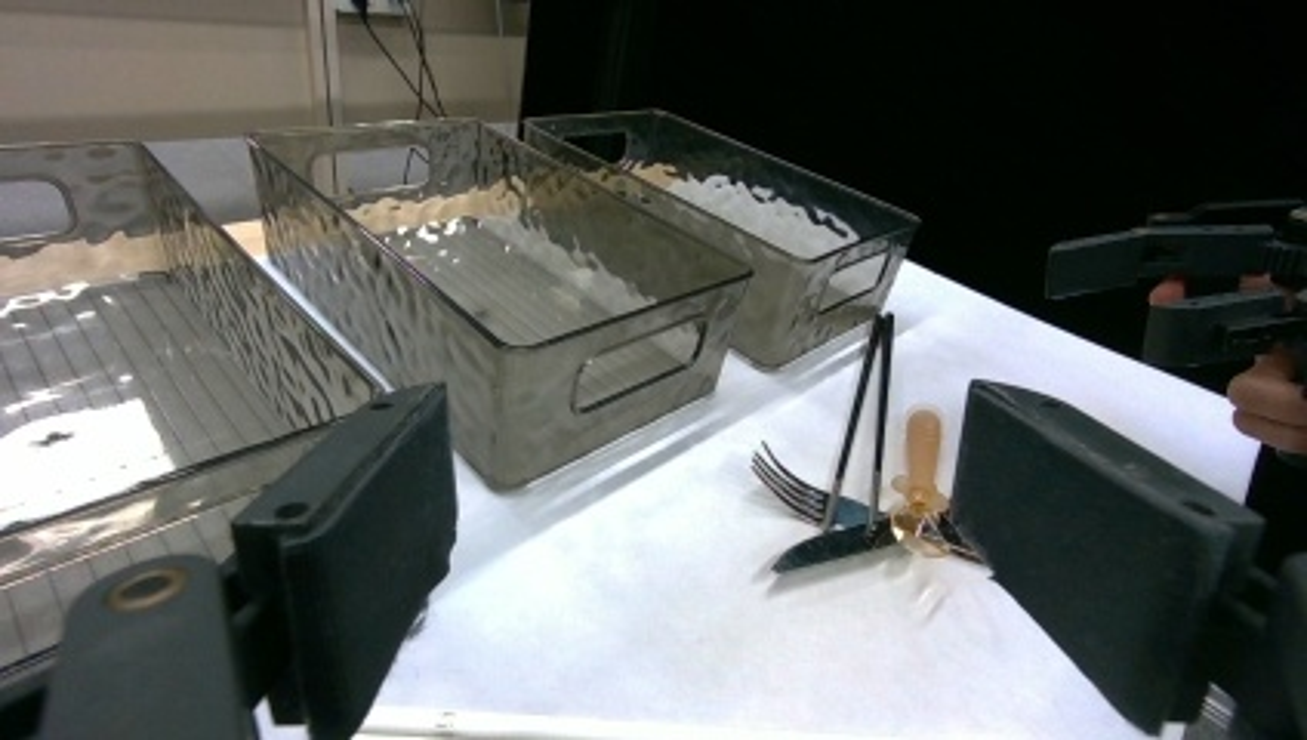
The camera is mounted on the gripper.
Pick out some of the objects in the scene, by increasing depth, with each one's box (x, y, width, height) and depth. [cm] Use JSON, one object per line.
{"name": "clear gray plastic bin", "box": [0, 142, 382, 524], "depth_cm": 30.6}
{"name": "metal fork", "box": [752, 314, 142, 216], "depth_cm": 31.4}
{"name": "clear gray plastic bin", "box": [524, 111, 395, 259], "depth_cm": 37.7}
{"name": "clear gray plastic bin", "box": [250, 120, 499, 370], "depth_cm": 41.3}

